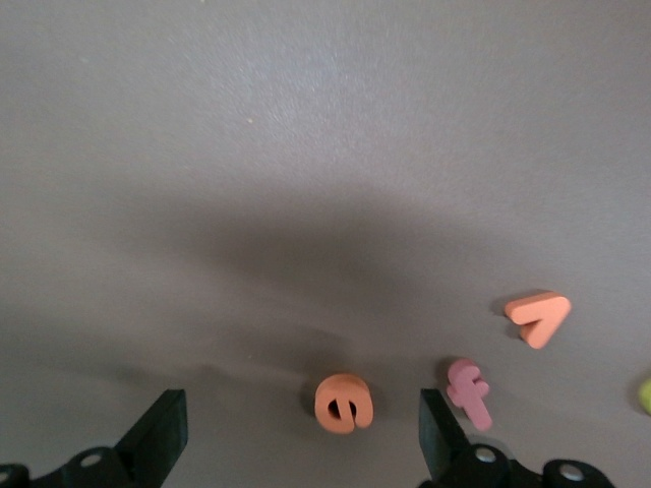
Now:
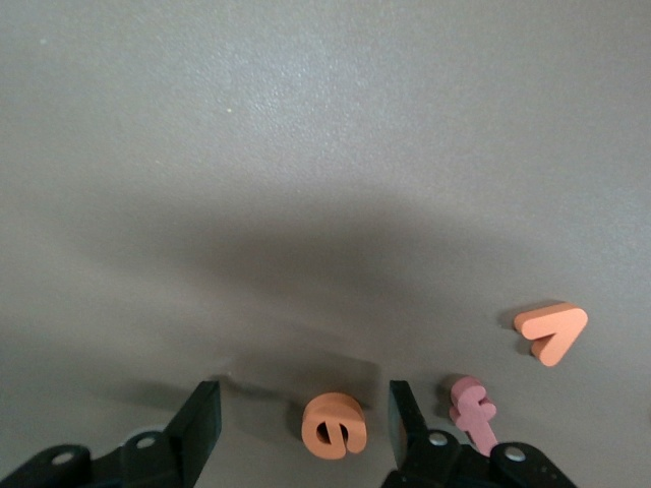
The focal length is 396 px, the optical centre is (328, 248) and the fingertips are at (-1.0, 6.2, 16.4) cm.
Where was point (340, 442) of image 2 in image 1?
[349, 418]
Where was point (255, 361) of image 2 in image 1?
[261, 343]
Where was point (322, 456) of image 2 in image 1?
[333, 431]
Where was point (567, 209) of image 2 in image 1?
[552, 208]
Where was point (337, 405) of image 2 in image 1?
[346, 385]
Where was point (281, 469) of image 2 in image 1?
[295, 443]
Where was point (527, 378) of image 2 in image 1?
[516, 359]
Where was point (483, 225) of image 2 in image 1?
[477, 222]
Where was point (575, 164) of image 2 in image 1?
[559, 167]
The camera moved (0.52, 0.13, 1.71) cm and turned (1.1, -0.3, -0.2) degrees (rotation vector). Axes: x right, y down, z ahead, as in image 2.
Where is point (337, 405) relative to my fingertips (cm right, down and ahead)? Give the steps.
Match in image 1: (346, 385)
Lens distortion: small
Without the rotation = (346, 385) rotated by (-1.1, 0.3, 0.2) degrees = (348, 394)
Parallax in x = 348 − 337 = 11 px
Pixels from centre = 348 − 328 = 20 px
Depth = (focal length × move right − pixels from centre × move ahead) ÷ parallax = (396 × 0.52 − 20 × 1.71) ÷ 11 = (205.92 − 34.2) ÷ 11 = 171.72 ÷ 11 = 15.6 cm
Right of the camera = (x − centre x) × depth ÷ focal length = (337 − 328) × 15.6 ÷ 396 = 0.4 cm
Down from the camera = (y − centre y) × depth ÷ focal length = (405 − 248) × 15.6 ÷ 396 = 6.2 cm
From the fingertips = (right, down, depth) − fingertips = (0.4, 6.2, 15.6) − (-1.0, 6.2, 16.4) = (1.4, 0.0, -0.8) cm
Between the fingers? yes
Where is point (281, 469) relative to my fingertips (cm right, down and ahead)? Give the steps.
Match in image 1: (295, 443)
Lens distortion: small
Without the rotation = (295, 443) rotated by (-1.1, 0.3, 0.2) degrees = (296, 452)
Parallax in y = 452 − 469 = -17 px
Pixels from centre = 452 − 248 = 204 px
Depth = (focal length × move down − pixels from centre × move ahead) ÷ parallax = (396 × 0.13 − 204 × 1.71) ÷ (-17) = (51.48 − 348.84) ÷ (-17) = -297.36 ÷ (-17) = 17.5 cm
Right of the camera = (x − centre x) × depth ÷ focal length = (281 − 328) × 17.5 ÷ 396 = -2.1 cm
Down from the camera = (y − centre y) × depth ÷ focal length = (469 − 248) × 17.5 ÷ 396 = 9.8 cm
From the fingertips = (right, down, depth) − fingertips = (-2.1, 9.8, 17.5) − (-1.0, 6.2, 16.4) = (-1.1, 3.6, 1.1) cm
Between the fingers? no
